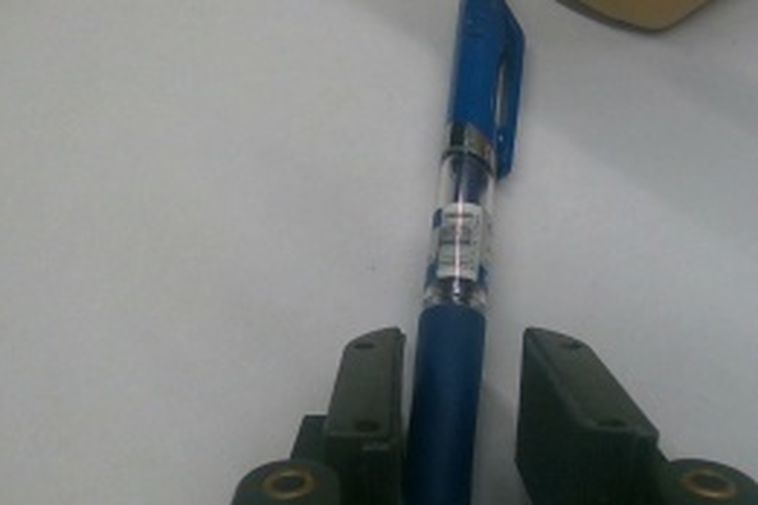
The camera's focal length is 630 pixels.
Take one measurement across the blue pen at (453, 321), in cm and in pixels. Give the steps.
True size: about 1.1 cm
Opposite edges: (419, 317), (483, 325)
Size in pixels = sqrt((483 - 419)^2 + (325 - 317)^2) = 64 px
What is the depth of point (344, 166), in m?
0.136
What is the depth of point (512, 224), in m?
0.130
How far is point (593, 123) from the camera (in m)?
0.141
